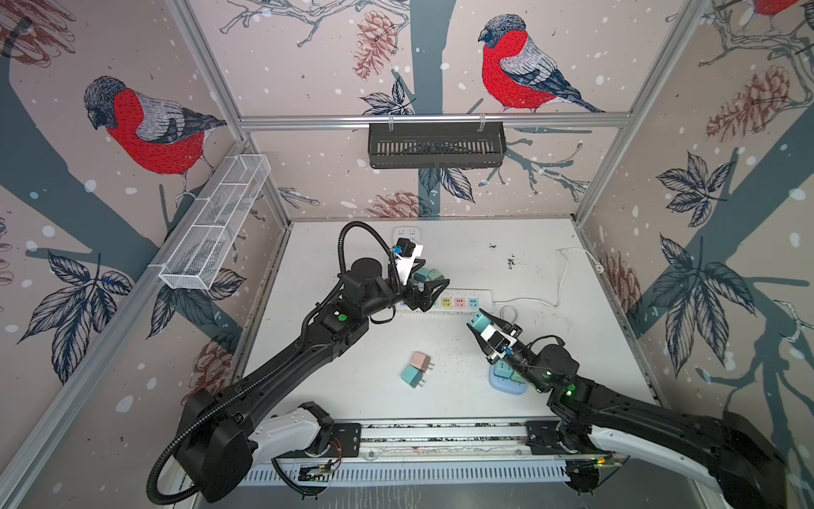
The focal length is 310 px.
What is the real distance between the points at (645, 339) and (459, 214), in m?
0.734
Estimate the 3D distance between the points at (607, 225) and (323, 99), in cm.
105.2
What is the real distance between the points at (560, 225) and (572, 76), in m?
0.538
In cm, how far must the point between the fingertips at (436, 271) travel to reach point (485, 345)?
19.5
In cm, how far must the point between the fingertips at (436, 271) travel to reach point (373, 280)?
20.5
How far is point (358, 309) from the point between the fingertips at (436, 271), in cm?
21.8
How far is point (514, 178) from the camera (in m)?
1.143
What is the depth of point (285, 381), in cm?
46.2
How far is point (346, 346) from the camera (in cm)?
56.5
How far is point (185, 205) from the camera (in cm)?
76.3
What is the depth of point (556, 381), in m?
0.593
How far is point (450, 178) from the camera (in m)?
1.148
